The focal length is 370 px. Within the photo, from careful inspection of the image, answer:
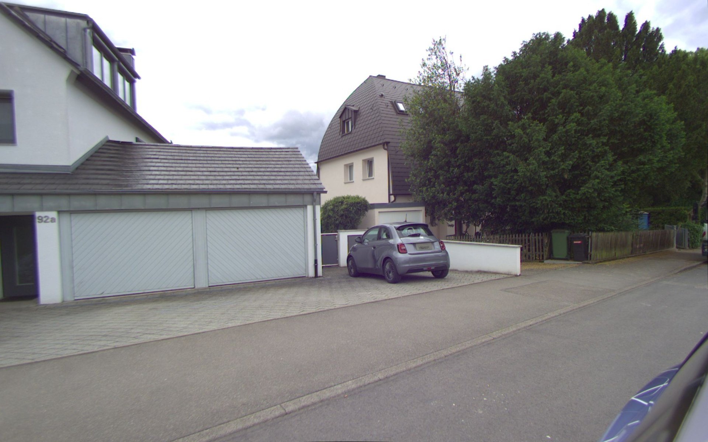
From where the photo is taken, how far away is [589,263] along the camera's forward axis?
1178 centimetres

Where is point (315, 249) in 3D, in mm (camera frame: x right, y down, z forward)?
(-1052, 960, 11245)

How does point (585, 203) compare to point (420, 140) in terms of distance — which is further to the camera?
point (420, 140)

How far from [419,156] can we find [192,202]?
10.2 metres

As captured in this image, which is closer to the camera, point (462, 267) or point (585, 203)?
point (462, 267)

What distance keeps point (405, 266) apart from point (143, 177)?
7.40 meters

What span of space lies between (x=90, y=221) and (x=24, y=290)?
108 inches

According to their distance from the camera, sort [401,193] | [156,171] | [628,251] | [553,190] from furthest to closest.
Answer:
1. [401,193]
2. [628,251]
3. [553,190]
4. [156,171]

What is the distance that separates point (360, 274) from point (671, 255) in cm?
1344

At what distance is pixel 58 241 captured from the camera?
8787 millimetres

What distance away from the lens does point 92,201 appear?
898cm

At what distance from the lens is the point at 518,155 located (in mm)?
13060

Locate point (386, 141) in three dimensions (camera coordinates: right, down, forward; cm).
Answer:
(199, -387, 1954)

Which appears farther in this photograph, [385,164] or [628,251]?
[385,164]

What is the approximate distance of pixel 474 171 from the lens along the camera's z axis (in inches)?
563

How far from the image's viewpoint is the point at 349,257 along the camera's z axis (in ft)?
38.0

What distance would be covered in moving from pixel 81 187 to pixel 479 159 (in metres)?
12.5

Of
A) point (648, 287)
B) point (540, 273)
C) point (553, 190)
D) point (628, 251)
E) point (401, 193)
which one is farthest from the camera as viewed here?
point (401, 193)

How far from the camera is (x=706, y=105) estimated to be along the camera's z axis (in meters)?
14.5

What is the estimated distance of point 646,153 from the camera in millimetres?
11591

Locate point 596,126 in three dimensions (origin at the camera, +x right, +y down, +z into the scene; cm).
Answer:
(778, -273, 1154)

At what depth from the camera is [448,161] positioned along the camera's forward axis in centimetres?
1523

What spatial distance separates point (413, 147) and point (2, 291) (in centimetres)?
1447
